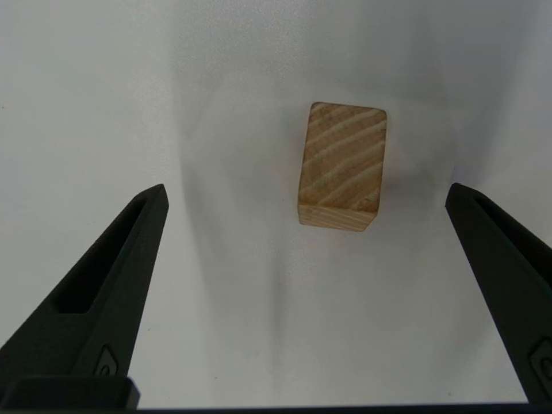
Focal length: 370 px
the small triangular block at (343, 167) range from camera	4.6 inches
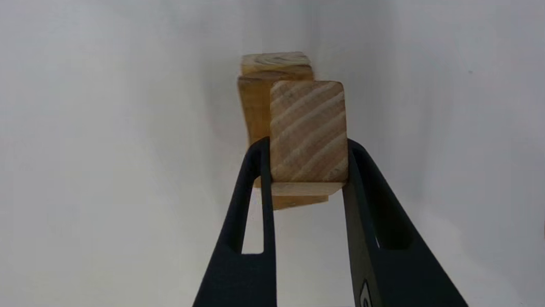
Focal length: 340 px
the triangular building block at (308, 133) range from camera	4.2 inches
